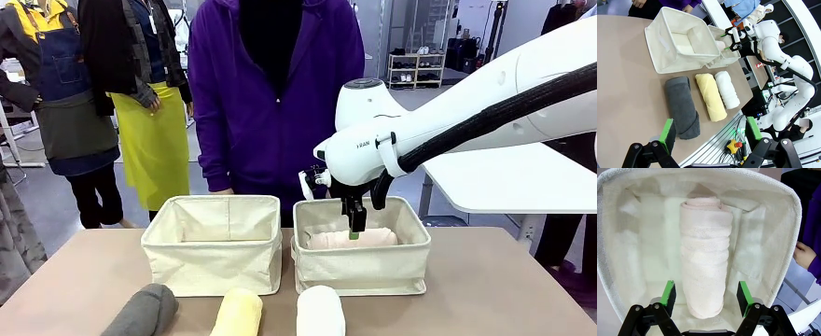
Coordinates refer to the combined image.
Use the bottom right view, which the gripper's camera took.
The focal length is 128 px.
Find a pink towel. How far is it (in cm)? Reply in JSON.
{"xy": [705, 256], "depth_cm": 17.5}
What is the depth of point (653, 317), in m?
0.088
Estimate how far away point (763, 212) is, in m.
0.179
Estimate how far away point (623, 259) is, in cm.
15.2
